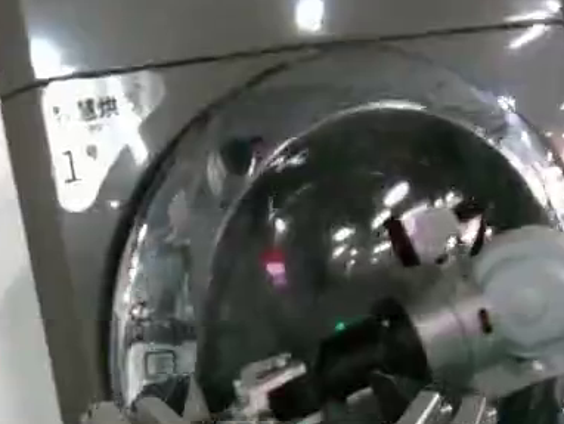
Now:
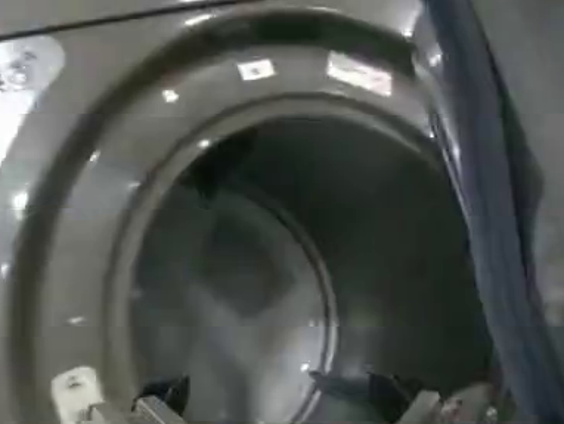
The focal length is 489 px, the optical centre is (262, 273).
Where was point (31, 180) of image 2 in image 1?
[128, 186]
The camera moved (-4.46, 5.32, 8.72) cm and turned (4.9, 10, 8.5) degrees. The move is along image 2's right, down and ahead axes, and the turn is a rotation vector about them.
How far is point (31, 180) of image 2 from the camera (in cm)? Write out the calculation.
Same point in image 1: (128, 186)
Lens distortion: small
With the camera's turn undone = (128, 186) rotated by (-4.9, -10, -8.5) degrees = (24, 253)
Disparity in y = 253 - 180 = 73 px
Pixels from centre = 253 - 273 = -20 px
Depth = (focal length * move down - pixels from centre * move ahead) / disparity = (489 * 5.32 - (-20) * 8.72) / 73 = (2601.48 - (-174.4)) / 73 = 2775.88 / 73 = 38.0 cm
